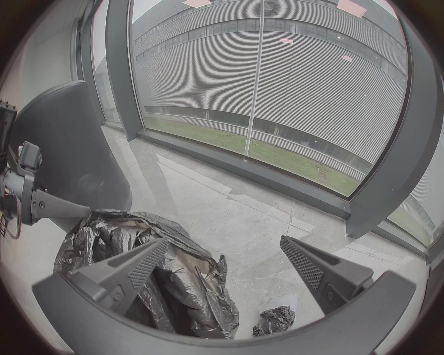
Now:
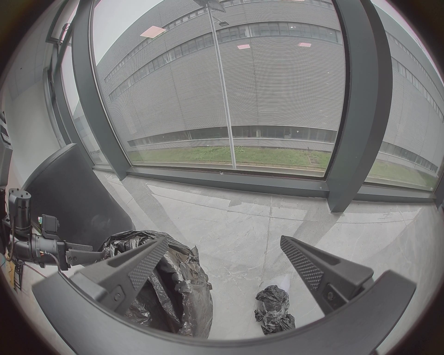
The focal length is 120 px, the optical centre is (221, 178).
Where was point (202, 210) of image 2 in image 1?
[215, 196]
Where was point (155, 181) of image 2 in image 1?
[166, 150]
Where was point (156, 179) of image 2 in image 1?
[167, 148]
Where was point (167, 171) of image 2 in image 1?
[182, 142]
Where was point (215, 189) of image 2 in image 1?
[233, 176]
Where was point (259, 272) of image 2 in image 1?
[267, 284]
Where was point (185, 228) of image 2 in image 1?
[191, 212]
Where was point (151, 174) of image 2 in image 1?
[163, 141]
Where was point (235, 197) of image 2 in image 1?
[255, 191]
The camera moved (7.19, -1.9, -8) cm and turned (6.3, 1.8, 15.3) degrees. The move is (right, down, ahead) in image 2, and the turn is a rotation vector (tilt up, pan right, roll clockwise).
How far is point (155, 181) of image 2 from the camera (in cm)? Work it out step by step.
Match in image 1: (166, 150)
Lens distortion: too large to triangulate
Depth by eye: about 75.2 cm
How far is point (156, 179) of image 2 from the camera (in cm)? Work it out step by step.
Match in image 1: (167, 148)
Lens distortion: too large to triangulate
Depth by eye: about 76.7 cm
